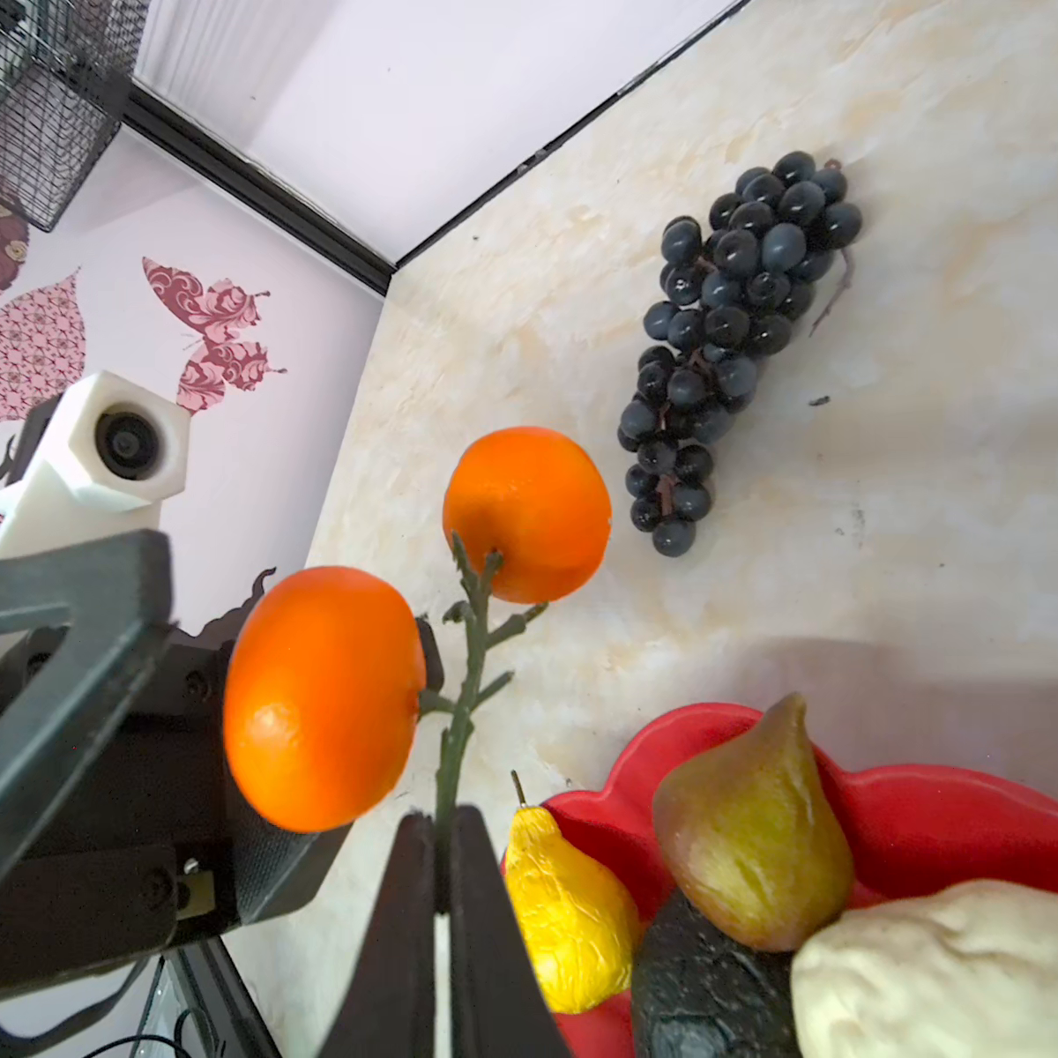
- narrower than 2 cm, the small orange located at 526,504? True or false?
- false
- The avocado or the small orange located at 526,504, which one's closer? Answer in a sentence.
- Of the small orange located at 526,504 and the avocado, the lower depth value goes to the small orange.
